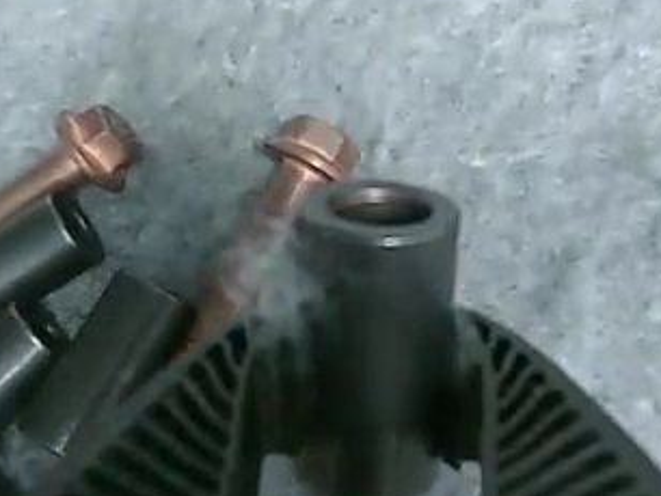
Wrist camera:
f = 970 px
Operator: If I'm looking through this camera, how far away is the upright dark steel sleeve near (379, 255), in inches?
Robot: 4.3 inches or so.
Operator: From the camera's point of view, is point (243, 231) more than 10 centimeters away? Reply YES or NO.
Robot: YES
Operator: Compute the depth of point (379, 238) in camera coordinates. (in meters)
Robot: 0.110 meters, roughly.
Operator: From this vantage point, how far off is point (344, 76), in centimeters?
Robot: Somewhere near 20.0 centimeters.
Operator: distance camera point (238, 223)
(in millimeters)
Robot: It's 196 millimeters away.
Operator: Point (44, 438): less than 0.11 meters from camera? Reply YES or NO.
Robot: NO
